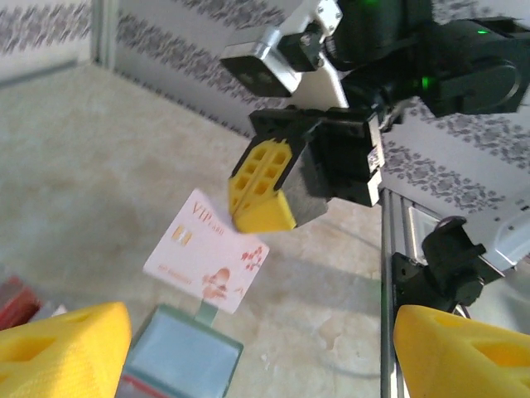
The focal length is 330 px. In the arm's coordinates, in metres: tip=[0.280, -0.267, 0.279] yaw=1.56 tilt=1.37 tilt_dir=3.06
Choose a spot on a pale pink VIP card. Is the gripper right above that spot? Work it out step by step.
Pale pink VIP card: pixel (209, 260)
Spot straight below the gripper: below the picture
Gap right in the picture: about -0.008 m
Gap up in the picture: about 0.084 m
Picture right, in the arm's axes = (cos(yaw), sin(yaw)) = (cos(1.56), sin(1.56)) = (0.011, 1.000)
Picture up, in the arm's axes = (-sin(yaw), cos(yaw)) = (-1.000, 0.011)
Move = gap right * picture right + gap up * picture up = -0.008 * (0.011, 1.000) + 0.084 * (-1.000, 0.011) = (-0.084, -0.007) m
New position = tip + move = (0.280, -0.267) + (-0.084, -0.007) = (0.196, -0.274) m
Distance to move = sqrt((-0.084)^2 + (-0.007)^2) = 0.084 m
Lined up (within 0.02 m)? 0.084 >= 0.02, so no
